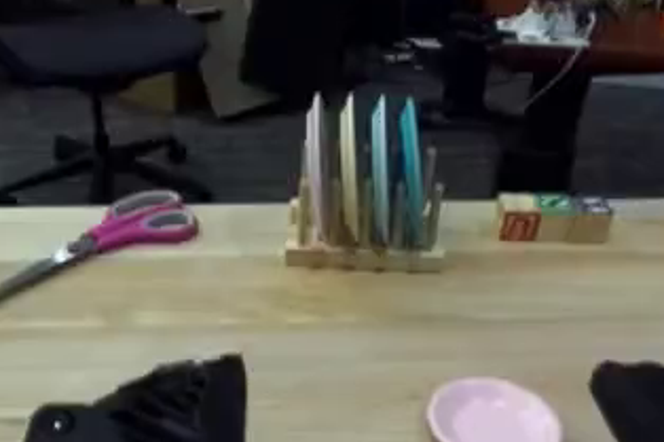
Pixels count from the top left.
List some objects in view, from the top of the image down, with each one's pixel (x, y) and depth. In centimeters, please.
1. wooden letter block: [559, 212], 64.0 cm
2. wooden letter block: [519, 216], 64.2 cm
3. wooden letter block: [593, 223], 64.3 cm
4. wooden mug stand: [303, 248], 61.5 cm

